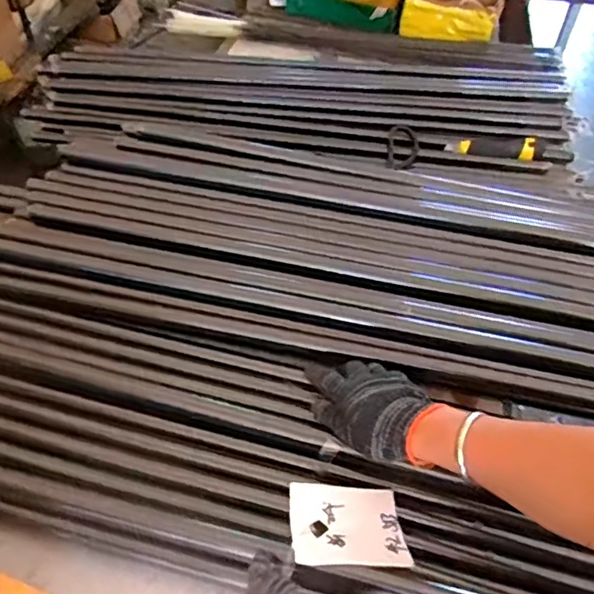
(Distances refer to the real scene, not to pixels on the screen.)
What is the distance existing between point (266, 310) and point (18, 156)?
1607mm

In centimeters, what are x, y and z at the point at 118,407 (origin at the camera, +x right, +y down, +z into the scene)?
(-19.1, 11.8, 59.1)

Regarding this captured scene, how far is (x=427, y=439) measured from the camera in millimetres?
467

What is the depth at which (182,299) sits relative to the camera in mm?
661

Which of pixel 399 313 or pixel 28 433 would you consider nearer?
pixel 28 433

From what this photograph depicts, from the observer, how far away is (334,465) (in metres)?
0.54

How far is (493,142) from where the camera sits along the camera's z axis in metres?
0.94

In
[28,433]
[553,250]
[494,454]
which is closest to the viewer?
[494,454]

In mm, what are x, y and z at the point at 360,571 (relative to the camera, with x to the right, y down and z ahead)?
(52, 225, 444)

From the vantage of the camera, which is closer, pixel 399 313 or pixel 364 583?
pixel 364 583

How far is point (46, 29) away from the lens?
2.27m

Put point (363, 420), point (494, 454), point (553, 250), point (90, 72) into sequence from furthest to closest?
point (90, 72)
point (553, 250)
point (363, 420)
point (494, 454)

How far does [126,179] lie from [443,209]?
17.32 inches

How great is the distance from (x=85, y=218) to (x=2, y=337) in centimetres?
19.8

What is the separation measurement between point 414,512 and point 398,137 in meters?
0.63

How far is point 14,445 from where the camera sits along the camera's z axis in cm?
55.4

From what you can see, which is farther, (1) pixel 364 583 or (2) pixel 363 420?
(2) pixel 363 420

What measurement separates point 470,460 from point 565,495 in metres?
0.08

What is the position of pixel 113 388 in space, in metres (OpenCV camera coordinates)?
(-0.201, 0.100, 0.605)

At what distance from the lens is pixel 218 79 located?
1.02 m

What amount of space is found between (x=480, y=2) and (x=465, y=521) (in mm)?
1189

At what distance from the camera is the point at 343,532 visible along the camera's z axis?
0.47 m

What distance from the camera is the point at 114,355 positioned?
632 millimetres
